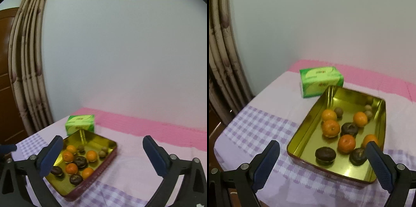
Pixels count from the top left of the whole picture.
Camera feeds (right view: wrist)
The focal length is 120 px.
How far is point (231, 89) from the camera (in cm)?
84.7
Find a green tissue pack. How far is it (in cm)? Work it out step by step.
Position in the image: (322, 82)
Endpoints: (301, 84), (343, 79)
Span in pixels = sqrt((343 - 301)^2 + (84 - 79)^2) = 42 px
Real span ≈ 13.3 cm
Depth = focal length * real span / span in pixels = 120 * 13.3 / 42 = 38.0 cm
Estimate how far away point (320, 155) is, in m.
0.220
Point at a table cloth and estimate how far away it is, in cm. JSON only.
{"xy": [254, 124], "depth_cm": 30.4}
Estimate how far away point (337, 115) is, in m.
0.317
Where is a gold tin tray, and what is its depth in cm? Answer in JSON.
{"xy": [302, 132], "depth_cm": 25.9}
